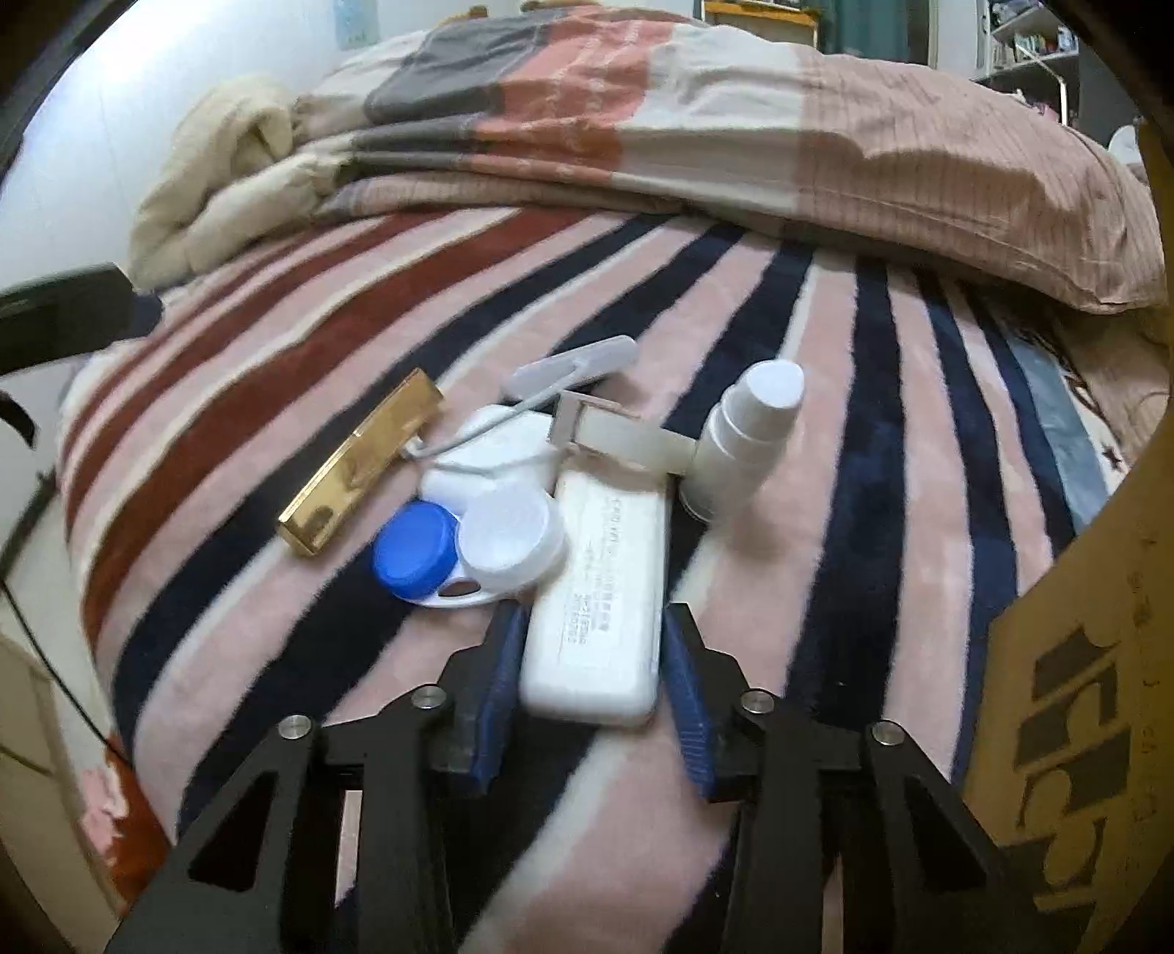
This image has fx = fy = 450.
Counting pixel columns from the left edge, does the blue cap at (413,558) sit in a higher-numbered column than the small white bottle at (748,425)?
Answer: no
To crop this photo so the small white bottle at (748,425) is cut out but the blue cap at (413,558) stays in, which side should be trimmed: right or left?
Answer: right
